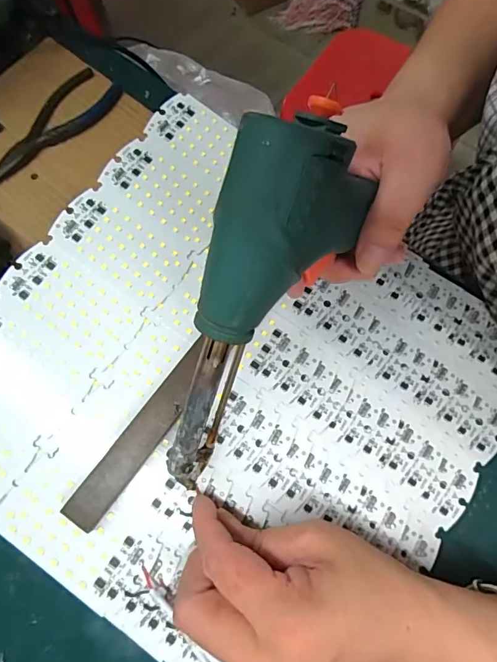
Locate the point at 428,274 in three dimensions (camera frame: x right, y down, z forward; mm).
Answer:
(128, -40, 299)

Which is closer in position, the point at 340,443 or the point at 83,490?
the point at 83,490

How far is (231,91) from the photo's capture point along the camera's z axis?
1.914 feet

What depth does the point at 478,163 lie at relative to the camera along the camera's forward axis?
24.4cm

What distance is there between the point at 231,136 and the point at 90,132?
0.133m

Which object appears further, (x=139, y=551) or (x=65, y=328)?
(x=65, y=328)

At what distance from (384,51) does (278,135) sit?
31.60 inches

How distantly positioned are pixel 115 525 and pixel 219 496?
0.199 feet

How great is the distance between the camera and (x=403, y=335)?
0.286m

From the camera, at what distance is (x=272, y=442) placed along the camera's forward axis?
9.90 inches

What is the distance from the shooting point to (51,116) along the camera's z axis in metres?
0.351

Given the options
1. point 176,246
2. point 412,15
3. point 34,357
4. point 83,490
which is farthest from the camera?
point 412,15

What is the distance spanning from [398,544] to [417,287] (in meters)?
0.170

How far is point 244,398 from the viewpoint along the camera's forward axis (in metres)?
0.253

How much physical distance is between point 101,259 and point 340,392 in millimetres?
178

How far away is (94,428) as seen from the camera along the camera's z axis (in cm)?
24.0

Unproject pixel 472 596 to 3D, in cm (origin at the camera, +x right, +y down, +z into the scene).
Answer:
(11.0, 13.1, 20.4)

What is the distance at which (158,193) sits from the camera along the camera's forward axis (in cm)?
28.2

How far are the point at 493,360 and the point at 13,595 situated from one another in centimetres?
35.1

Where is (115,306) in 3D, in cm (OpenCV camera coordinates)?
(-8.6, -1.5, 26.1)

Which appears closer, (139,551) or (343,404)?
(139,551)

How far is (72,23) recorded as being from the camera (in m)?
0.380

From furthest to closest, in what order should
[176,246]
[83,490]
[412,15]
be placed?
1. [412,15]
2. [176,246]
3. [83,490]
